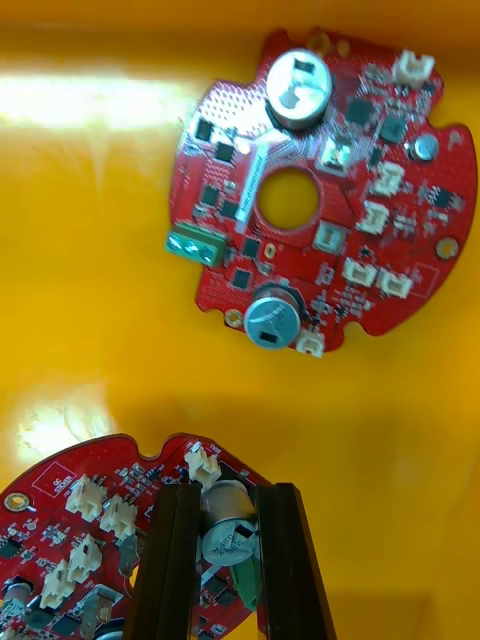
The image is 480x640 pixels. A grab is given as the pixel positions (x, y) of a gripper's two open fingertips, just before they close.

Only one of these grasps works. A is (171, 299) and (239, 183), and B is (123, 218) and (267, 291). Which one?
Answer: A

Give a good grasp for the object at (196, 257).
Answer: [[187, 287], [214, 192]]

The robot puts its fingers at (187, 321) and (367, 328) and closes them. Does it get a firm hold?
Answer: Yes

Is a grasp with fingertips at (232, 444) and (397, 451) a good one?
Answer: No

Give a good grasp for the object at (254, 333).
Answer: [[217, 309], [334, 316]]

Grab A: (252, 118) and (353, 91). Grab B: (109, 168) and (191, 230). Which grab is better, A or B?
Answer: A

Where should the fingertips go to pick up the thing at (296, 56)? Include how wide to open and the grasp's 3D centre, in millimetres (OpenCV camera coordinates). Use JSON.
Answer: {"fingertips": [[234, 102], [371, 94]], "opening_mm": 38, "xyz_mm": [19, -59, 108]}

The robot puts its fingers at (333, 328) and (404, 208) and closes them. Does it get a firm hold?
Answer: No

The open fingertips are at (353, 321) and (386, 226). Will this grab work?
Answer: No

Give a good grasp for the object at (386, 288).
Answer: [[369, 325], [409, 234]]

